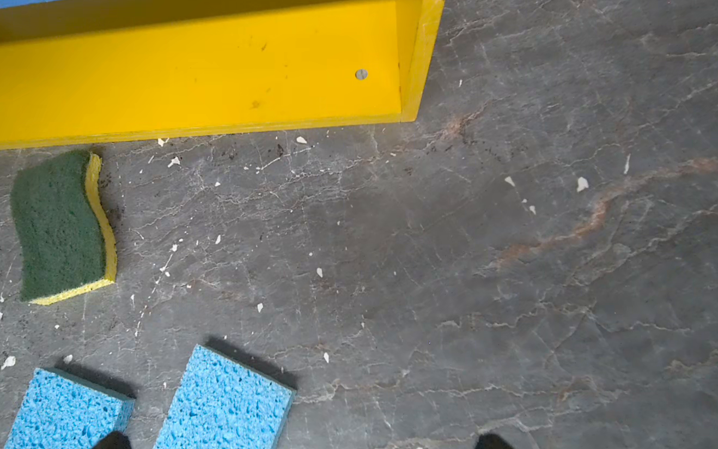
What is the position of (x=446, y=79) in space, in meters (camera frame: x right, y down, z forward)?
(0.068, -0.109, 0.316)

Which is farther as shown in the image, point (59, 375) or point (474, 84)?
point (474, 84)

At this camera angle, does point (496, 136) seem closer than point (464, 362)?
No

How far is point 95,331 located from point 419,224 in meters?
0.261

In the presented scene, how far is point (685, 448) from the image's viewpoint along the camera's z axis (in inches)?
9.42

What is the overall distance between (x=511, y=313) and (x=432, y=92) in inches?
6.67

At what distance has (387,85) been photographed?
0.991 feet

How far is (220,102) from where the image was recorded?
30.0 centimetres

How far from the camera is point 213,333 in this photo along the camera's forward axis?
257mm

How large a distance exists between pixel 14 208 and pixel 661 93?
509 mm

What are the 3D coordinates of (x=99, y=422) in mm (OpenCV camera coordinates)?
(-178, 127, 223)

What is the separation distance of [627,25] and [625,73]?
0.041 m

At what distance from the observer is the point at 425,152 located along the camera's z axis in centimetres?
29.7

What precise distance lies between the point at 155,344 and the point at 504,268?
0.849 feet

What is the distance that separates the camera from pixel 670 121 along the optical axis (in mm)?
301

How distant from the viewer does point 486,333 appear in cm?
25.8

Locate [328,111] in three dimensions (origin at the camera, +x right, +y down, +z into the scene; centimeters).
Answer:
(-2.7, -8.3, 29.6)

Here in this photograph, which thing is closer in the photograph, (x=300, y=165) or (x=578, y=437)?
(x=578, y=437)

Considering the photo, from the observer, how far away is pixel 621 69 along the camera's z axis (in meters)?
0.315

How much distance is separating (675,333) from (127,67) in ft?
1.496

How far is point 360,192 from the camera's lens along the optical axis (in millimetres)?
288
